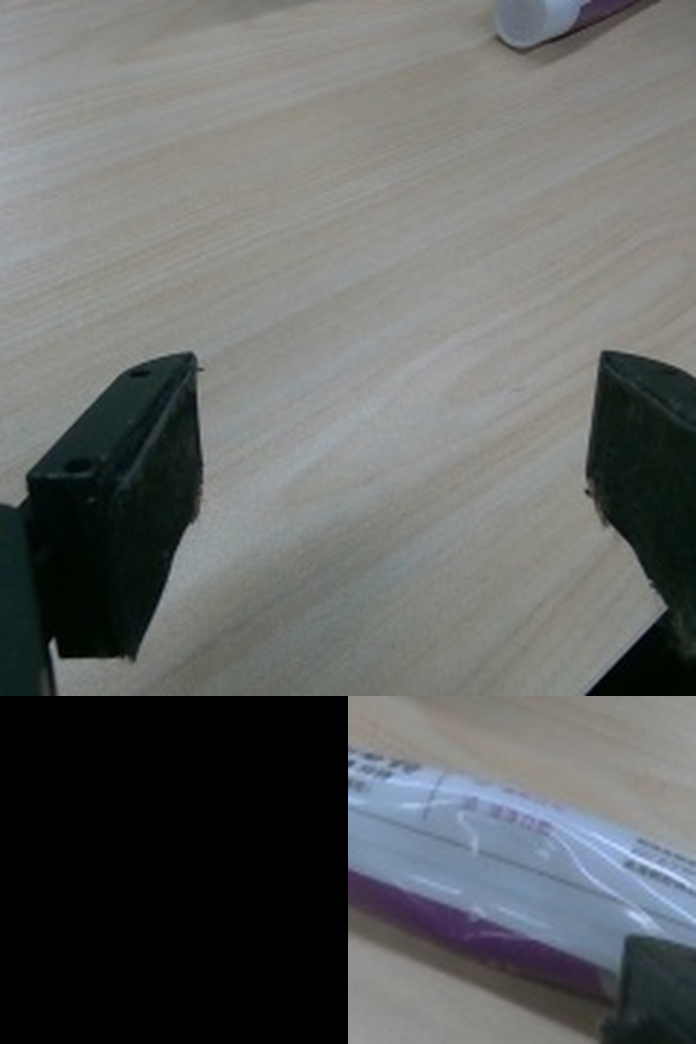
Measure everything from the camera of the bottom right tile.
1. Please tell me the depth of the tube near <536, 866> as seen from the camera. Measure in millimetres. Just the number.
164
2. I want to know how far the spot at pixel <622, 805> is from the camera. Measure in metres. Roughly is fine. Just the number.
0.21
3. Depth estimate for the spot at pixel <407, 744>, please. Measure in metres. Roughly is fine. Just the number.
0.22
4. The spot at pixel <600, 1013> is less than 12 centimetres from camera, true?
No
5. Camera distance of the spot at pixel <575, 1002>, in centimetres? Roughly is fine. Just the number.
17
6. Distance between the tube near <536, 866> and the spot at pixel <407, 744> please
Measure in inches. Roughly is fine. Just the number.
3
